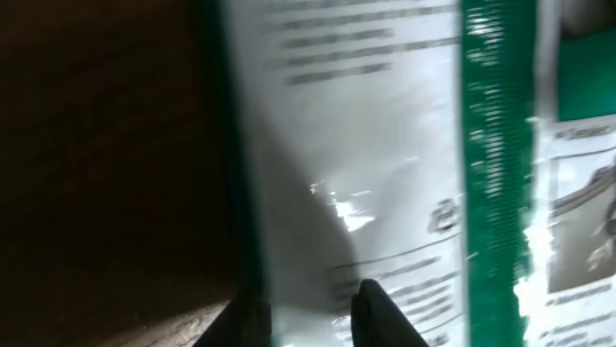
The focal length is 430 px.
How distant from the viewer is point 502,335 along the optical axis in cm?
12.8

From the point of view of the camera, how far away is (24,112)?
0.255ft

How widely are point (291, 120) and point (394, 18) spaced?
30mm

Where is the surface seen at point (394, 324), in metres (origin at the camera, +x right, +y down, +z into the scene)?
(0.014, 0.025, 0.073)

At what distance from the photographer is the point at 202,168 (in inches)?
3.64

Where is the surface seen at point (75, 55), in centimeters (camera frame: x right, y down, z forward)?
(-4.3, -2.2, 7.9)

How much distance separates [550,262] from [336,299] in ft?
0.23

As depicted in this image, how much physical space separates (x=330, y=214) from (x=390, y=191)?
0.01m

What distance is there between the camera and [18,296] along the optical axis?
0.09 m

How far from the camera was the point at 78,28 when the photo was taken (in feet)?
0.26

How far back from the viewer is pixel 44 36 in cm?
7.6

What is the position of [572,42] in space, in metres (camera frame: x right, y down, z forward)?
(0.065, -0.032, 0.105)

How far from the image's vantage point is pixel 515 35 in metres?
0.10

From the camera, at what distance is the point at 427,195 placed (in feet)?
0.33

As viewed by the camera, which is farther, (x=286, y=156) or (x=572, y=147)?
(x=572, y=147)

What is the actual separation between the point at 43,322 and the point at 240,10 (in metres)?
0.07

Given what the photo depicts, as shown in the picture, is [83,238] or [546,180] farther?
[546,180]

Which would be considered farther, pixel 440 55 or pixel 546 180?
pixel 546 180

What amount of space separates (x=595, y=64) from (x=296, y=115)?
0.08 metres

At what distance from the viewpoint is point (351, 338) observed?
0.10m

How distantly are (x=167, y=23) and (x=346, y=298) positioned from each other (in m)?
0.07
